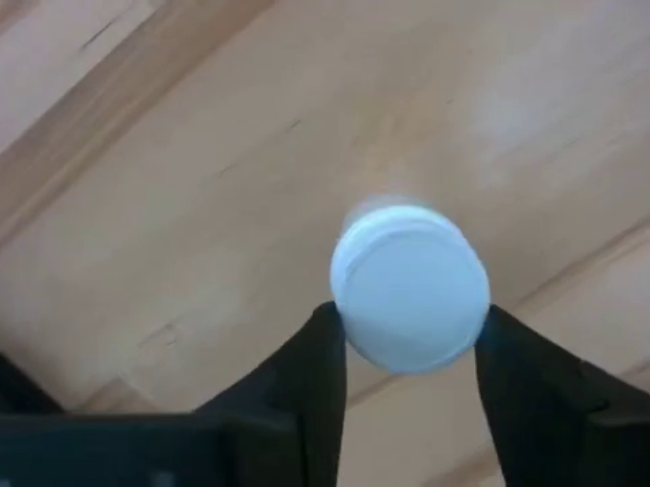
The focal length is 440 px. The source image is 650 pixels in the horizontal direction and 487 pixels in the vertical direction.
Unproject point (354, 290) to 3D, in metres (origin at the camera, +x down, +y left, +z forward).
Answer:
(0.010, -0.007, 0.096)

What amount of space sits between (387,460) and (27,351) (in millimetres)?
188

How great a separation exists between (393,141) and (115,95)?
0.12 metres

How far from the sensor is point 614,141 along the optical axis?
0.543 ft

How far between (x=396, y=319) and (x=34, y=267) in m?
0.19

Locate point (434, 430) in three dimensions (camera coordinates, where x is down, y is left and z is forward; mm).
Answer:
(98, -57, 223)

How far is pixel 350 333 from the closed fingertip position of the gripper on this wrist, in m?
0.02

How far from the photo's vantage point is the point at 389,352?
3.87 inches

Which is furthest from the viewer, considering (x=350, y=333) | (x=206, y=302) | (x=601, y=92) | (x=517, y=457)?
(x=206, y=302)

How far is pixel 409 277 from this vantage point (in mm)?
94

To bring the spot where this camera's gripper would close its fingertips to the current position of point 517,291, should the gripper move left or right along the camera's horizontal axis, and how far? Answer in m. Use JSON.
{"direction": "right", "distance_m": 0.063}

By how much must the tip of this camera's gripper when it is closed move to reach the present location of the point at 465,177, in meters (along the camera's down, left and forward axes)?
(-0.047, -0.037, 0.069)

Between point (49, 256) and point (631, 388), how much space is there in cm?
23.0

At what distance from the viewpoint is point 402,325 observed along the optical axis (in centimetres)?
9.6

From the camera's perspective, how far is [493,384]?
86mm

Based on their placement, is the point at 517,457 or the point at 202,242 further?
the point at 202,242

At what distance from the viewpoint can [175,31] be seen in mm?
182

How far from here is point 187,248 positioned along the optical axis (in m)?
0.21

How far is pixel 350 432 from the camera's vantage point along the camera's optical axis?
23.0cm

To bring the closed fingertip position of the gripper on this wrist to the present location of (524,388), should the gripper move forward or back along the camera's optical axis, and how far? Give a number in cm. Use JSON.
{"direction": "back", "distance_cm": 3.6}

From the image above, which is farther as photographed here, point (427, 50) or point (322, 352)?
point (427, 50)

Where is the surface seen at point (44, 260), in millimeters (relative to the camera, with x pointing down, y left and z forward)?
(8, 128, 213)

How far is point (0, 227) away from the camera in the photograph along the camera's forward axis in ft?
0.69

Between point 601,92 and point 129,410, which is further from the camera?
point 129,410

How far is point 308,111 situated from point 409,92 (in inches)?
1.65

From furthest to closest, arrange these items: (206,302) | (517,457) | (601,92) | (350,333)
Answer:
1. (206,302)
2. (601,92)
3. (350,333)
4. (517,457)

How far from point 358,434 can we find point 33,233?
18.3cm
